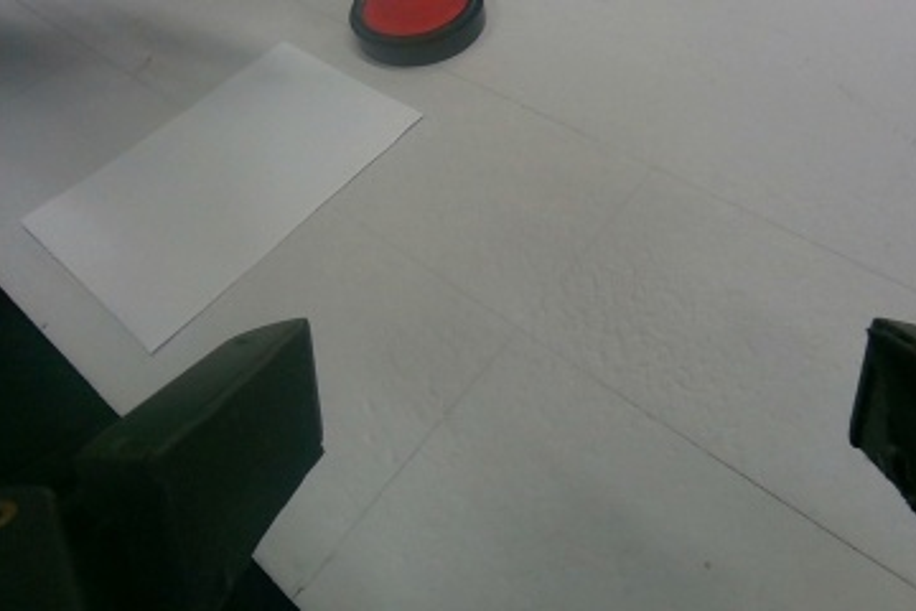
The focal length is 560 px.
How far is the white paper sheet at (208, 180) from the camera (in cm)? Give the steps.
True size ≈ 14.8 cm
Edge pixels: (88, 286), (337, 69)
Apparent size = sqrt((337 - 88)^2 + (286 - 69)^2) = 330 px
Distance = focal length * true size / apparent size = 560 * 14.8 / 330 = 25.1 cm
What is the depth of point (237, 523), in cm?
6.9
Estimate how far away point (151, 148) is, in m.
0.258
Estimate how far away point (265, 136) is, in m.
0.257
